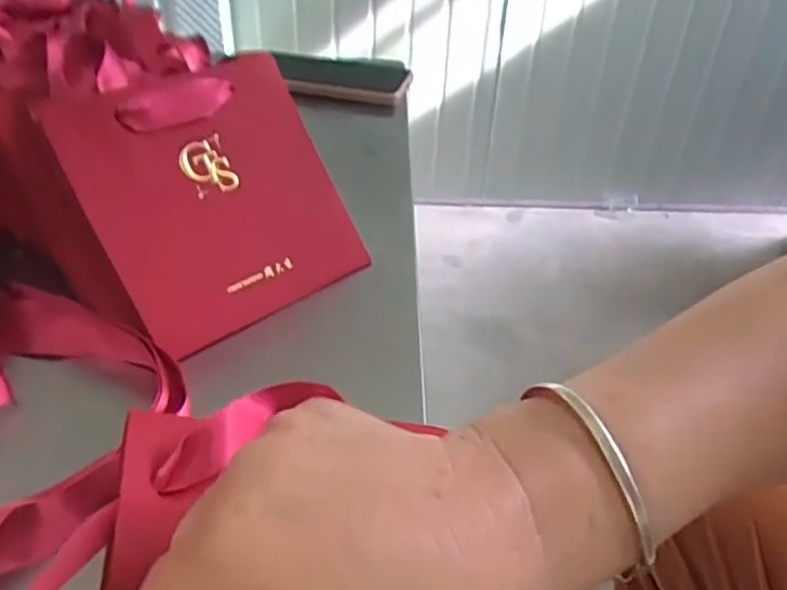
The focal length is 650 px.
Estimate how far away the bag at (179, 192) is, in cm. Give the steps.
Endpoints: (55, 98), (181, 358)
Real size ≈ 16.2 cm
Size in pixels = √((181 - 55)² + (358 - 98)²) = 289 px
Depth = focal length × real size / size in pixels = 650 × 16.2 / 289 = 36.4 cm
